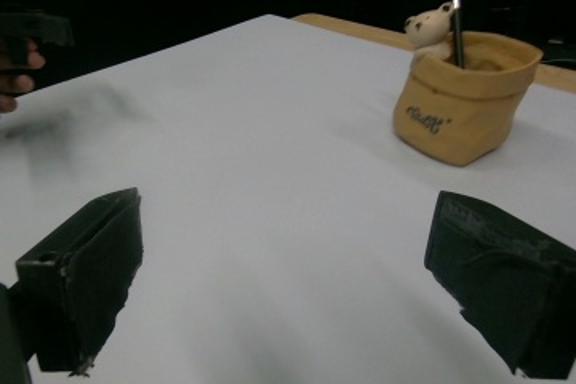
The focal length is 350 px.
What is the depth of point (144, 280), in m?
0.229
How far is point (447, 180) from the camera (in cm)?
26.0
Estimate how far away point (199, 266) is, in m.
0.231
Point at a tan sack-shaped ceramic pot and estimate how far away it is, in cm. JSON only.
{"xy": [458, 103], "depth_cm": 23.9}
